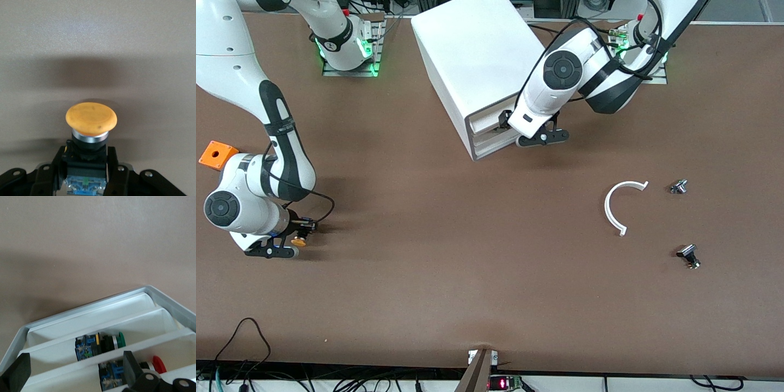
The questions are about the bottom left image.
Q1. from the fingertips, is the green-capped button at (119, 339) under 68 millimeters away
(Y/N)
A1. N.

